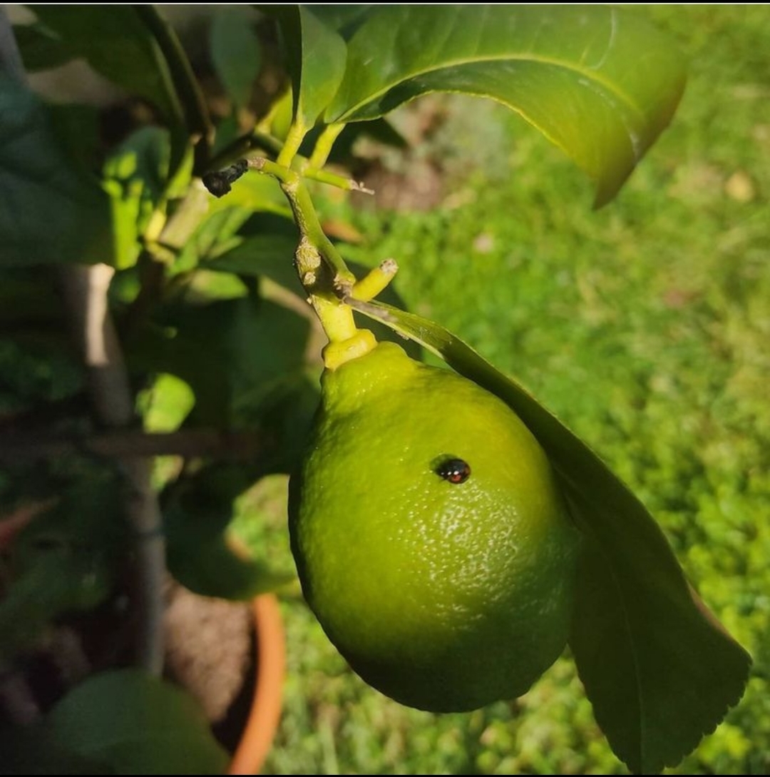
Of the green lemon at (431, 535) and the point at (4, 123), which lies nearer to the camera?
The green lemon at (431, 535)
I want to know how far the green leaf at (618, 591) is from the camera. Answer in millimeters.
Approximately 264 mm
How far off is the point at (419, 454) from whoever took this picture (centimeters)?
Approximately 24.7 cm
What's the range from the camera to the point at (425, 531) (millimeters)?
Approximately 242 mm
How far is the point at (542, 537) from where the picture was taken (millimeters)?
Approximately 247 mm
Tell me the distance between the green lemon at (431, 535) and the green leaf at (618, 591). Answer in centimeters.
Approximately 4.6 cm
